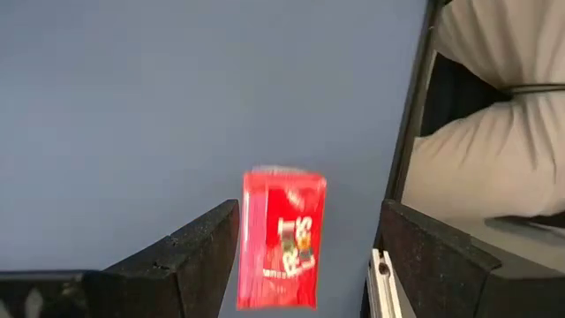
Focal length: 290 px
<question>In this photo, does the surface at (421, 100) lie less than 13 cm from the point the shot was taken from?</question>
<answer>no</answer>
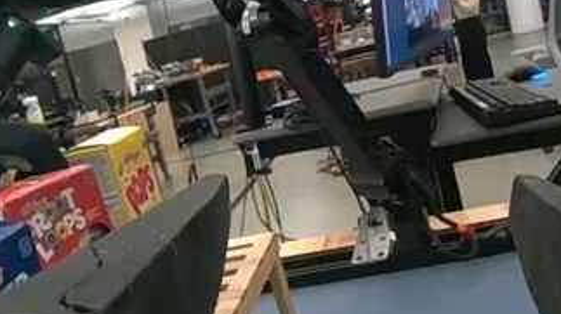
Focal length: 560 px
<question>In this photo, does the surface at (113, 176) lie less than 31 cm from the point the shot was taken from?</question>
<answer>no</answer>
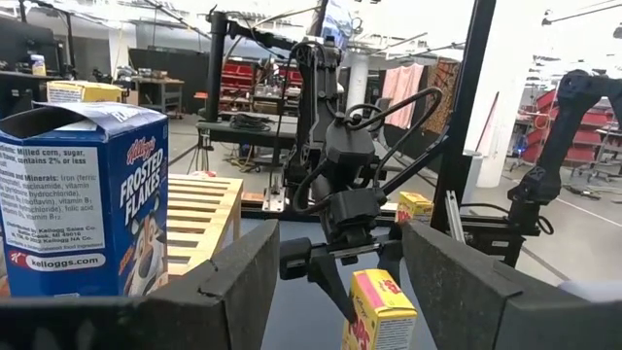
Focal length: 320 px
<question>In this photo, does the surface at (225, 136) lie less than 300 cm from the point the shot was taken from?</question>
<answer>yes</answer>
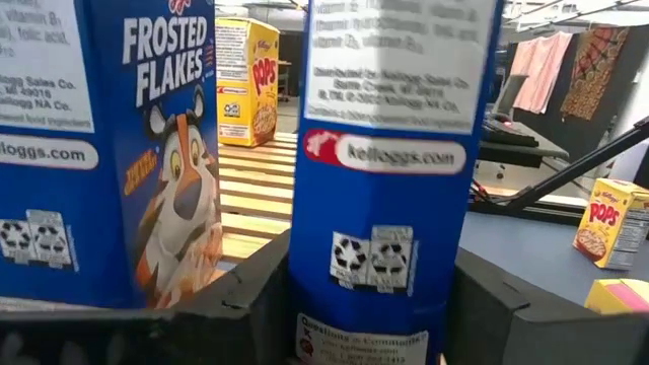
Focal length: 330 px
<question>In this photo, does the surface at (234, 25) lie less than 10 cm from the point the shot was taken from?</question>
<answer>no</answer>
